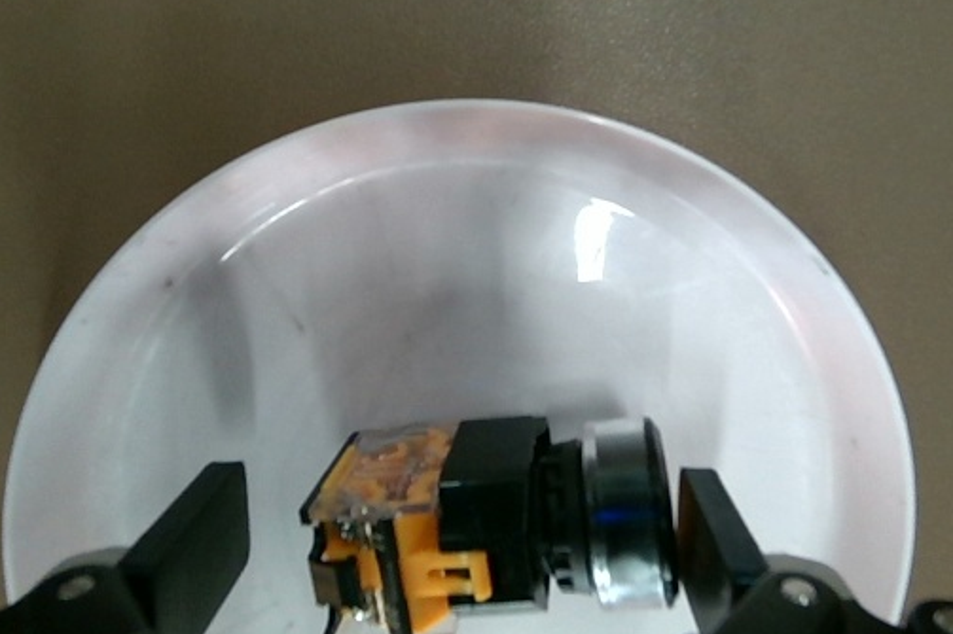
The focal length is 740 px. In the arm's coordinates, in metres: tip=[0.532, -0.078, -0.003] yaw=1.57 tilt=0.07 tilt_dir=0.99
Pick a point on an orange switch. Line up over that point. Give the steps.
Orange switch: pixel (474, 528)
Spot straight below the gripper: (469, 485)
Offset right in the picture: about 0.001 m
Offset up in the picture: about 0.010 m (measured parallel to the ground, though from here the point appears below the landing spot)
Picture right, in the arm's axes = (cos(yaw), sin(yaw)) = (cos(1.57), sin(1.57)) = (0.001, 1.000)
Picture up, in the arm's axes = (-sin(yaw), cos(yaw)) = (-1.000, 0.001)
Move = offset right * picture right + offset up * picture up = 0.001 * (0.001, 1.000) + 0.010 * (-1.000, 0.001) = (-0.010, 0.001) m
Target = tip + move = (0.532, -0.078) + (-0.010, 0.001) = (0.522, -0.077) m
Length of the move = sqrt((-0.010)^2 + 0.001^2) = 0.010 m
Lined up already (within 0.02 m)? 0.010 < 0.02, so yes
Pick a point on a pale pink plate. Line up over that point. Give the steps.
Pale pink plate: pixel (474, 140)
Spot straight below the gripper: (469, 485)
Offset right in the picture: about 0.003 m
Offset up in the picture: about 0.078 m
Picture right, in the arm's axes = (cos(yaw), sin(yaw)) = (cos(1.57), sin(1.57)) = (0.001, 1.000)
Picture up, in the arm's axes = (-sin(yaw), cos(yaw)) = (-1.000, 0.001)
Move = offset right * picture right + offset up * picture up = 0.003 * (0.001, 1.000) + 0.078 * (-1.000, 0.001) = (-0.078, 0.003) m
Target = tip + move = (0.532, -0.078) + (-0.078, 0.003) = (0.454, -0.075) m
Length of the move = sqrt((-0.078)^2 + 0.003^2) = 0.078 m
Lined up already (within 0.02 m)? 0.078 >= 0.02, so no
